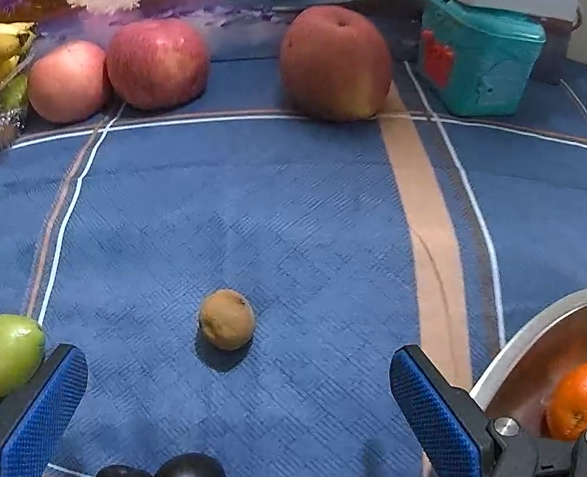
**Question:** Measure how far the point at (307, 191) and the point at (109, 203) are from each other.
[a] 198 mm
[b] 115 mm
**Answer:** b

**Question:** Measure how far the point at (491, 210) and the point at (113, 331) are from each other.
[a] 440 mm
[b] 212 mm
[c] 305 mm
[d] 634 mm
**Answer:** b

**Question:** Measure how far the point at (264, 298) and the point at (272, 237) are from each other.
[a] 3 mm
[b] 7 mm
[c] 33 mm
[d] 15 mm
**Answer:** c

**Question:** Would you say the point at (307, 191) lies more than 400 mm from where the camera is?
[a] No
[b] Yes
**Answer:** a

